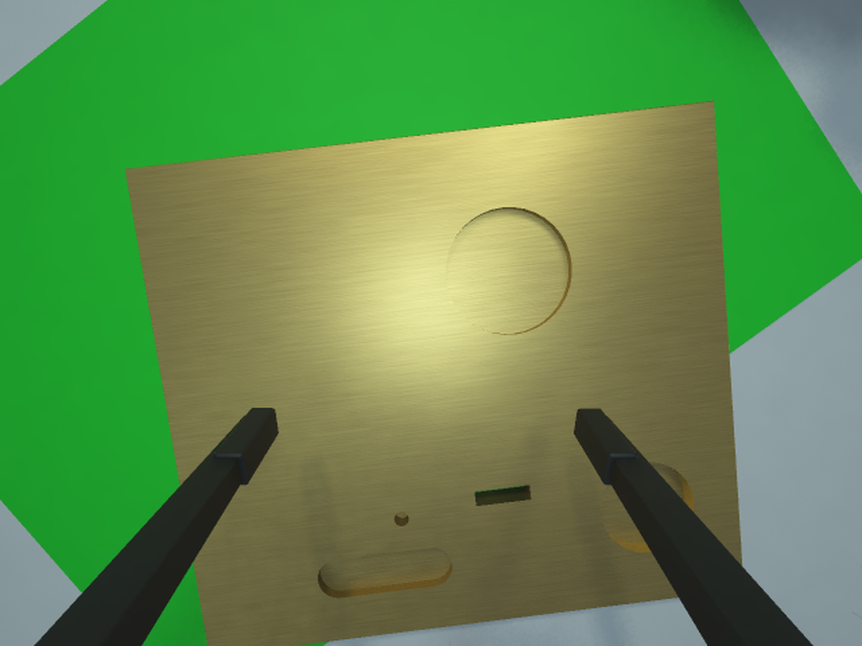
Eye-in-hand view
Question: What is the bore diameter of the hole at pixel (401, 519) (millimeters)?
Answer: 5 mm

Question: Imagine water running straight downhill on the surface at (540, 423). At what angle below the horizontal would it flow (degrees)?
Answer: 0°

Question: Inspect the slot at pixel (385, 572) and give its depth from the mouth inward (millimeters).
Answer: 3 mm

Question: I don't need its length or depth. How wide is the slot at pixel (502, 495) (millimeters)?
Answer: 5 mm

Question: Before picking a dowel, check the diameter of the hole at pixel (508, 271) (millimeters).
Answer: 40 mm

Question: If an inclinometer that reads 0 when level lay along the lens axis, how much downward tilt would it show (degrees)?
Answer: 86°

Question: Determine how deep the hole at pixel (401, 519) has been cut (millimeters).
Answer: 5 mm

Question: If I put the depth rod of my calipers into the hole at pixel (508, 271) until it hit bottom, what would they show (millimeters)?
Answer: 3 mm

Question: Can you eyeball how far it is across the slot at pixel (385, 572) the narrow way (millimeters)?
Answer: 13 mm

